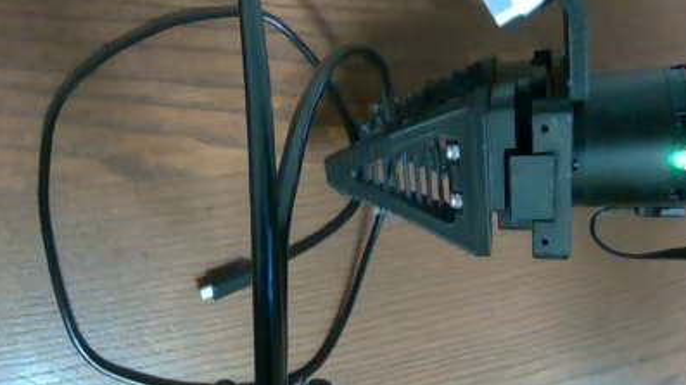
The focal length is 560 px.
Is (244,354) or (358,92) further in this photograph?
(358,92)

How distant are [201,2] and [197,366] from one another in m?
0.179

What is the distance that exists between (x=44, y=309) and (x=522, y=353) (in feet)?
0.949

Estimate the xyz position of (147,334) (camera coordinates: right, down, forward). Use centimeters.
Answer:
(-9.2, 6.7, 25.3)

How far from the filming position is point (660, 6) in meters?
0.456

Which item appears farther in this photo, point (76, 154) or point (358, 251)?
point (358, 251)

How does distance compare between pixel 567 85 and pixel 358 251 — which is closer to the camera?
pixel 567 85

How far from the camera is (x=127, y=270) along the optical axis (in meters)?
0.250

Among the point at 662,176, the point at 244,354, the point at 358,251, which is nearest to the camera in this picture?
the point at 662,176

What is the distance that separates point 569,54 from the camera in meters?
0.226

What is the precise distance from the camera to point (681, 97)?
0.222 m

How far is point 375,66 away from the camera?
0.324 meters

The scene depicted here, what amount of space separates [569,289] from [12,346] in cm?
34.1

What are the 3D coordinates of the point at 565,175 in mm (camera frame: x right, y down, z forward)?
(79, -6, 213)

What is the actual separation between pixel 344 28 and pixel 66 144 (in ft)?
0.525

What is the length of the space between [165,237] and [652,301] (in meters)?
0.365

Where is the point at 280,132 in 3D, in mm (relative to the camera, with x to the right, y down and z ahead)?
(-33, -31, 292)

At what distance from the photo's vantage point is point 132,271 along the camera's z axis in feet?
0.824

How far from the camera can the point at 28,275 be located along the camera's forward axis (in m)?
0.228

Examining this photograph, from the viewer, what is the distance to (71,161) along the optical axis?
23.9cm

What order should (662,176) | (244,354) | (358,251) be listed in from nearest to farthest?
(662,176), (244,354), (358,251)

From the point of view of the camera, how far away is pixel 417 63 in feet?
1.111

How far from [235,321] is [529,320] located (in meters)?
0.202
